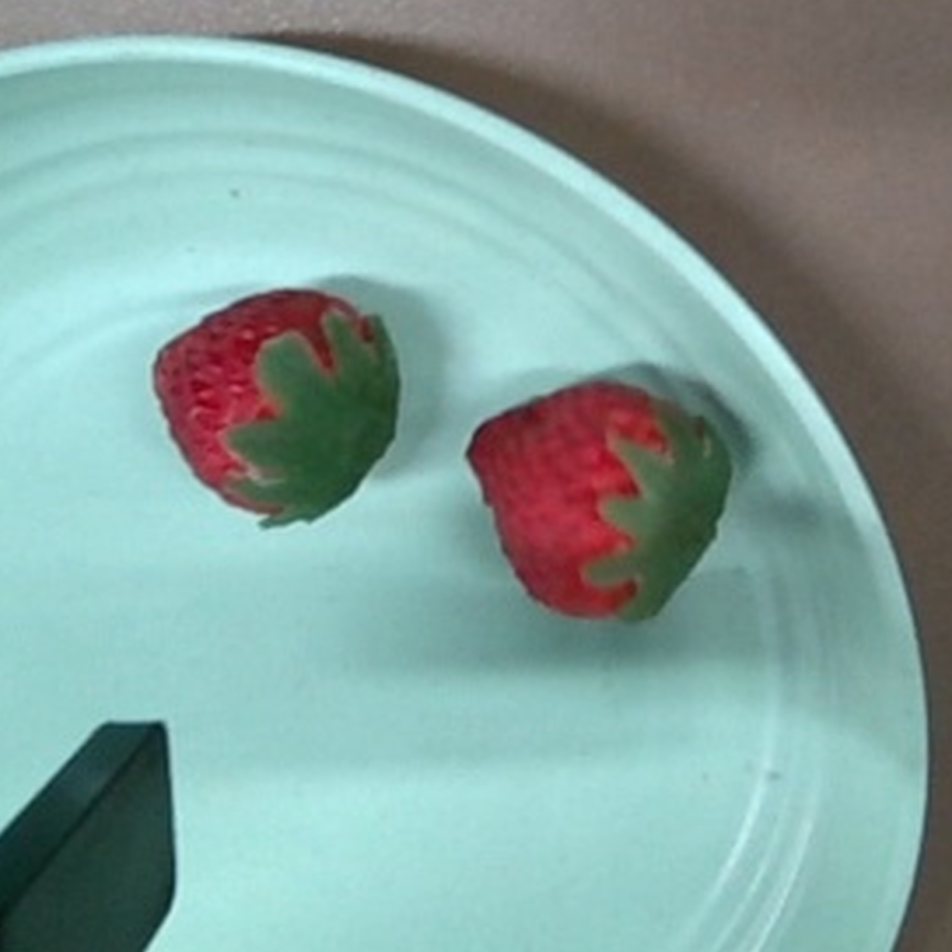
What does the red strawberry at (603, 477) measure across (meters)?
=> 0.032 m wide.
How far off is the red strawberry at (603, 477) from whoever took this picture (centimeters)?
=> Somewhere near 17.5 cm.
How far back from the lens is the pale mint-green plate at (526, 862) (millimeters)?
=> 215 mm, roughly.
